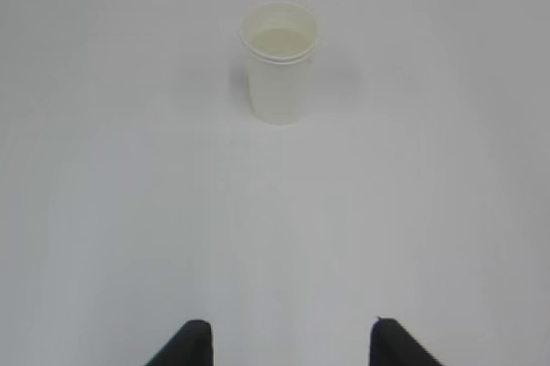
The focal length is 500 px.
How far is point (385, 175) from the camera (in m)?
0.443
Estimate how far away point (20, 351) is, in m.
0.349
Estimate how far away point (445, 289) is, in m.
0.383
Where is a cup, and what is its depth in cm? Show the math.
Location: (279, 32)
Edges: (247, 56), (306, 68)
Size in pixels = sqrt((306 - 247)**2 + (68 - 56)**2) = 60 px
Physical size ~ 4.9 cm
Distance from the camera = focal length * physical size / size in pixels = 500 * 4.9 / 60 = 40.8 cm
